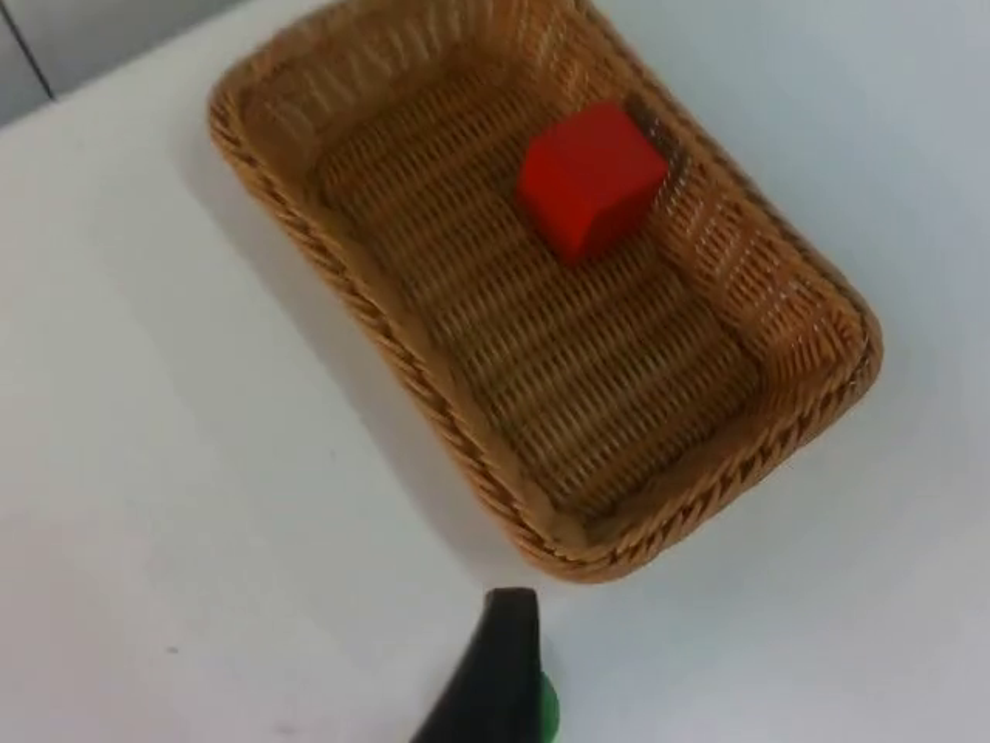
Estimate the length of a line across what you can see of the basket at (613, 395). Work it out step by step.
Real size: about 18.7 cm
Opposite edges: (385, 357), (696, 125)
Size in pixels = sqrt((696 - 385)^2 + (357 - 125)^2) = 388 px
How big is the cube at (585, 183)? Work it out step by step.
Real size: about 6.9 cm
Opposite edges: (536, 225), (642, 136)
Size in pixels = sqrt((642 - 536)^2 + (225 - 136)^2) = 138 px
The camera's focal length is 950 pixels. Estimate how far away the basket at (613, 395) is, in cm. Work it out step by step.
Distance from the camera = focal length * real size / size in pixels = 950 * 18.7 / 388 = 45.8 cm
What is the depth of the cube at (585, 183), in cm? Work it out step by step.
Distance from the camera = focal length * real size / size in pixels = 950 * 6.9 / 138 = 47.5 cm
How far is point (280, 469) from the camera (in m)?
0.444
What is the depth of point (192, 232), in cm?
48.2
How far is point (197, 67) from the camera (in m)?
0.515
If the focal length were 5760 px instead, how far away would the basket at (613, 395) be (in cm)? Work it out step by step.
Distance from the camera = focal length * real size / size in pixels = 5760 * 18.7 / 388 = 277.6 cm
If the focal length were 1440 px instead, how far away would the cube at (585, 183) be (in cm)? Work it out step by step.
Distance from the camera = focal length * real size / size in pixels = 1440 * 6.9 / 138 = 72.0 cm
